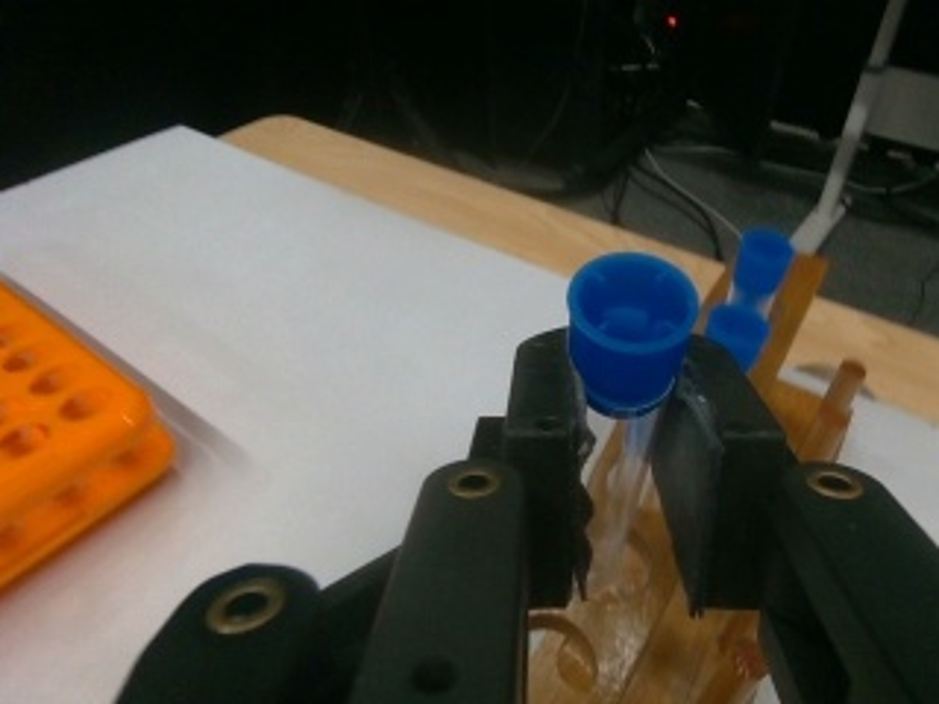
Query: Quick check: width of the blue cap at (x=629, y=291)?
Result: 0.013 m
